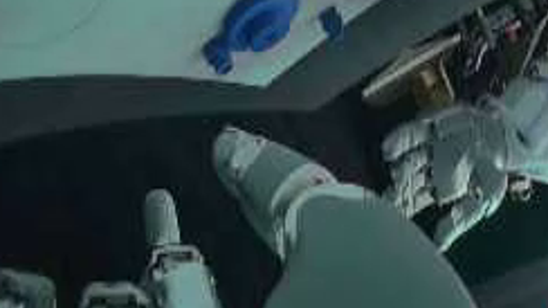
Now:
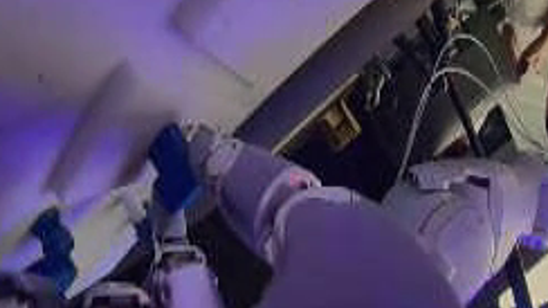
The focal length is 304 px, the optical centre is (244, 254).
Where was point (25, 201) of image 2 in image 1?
out of view
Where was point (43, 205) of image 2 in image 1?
out of view
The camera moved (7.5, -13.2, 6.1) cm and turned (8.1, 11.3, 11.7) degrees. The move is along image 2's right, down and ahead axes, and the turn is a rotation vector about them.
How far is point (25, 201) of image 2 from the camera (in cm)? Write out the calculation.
In image 1: out of view, so can't triangulate
Depth ≈ 9.2 cm
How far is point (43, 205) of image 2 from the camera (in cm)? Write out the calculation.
In image 1: out of view, so can't triangulate
Depth ≈ 10.5 cm
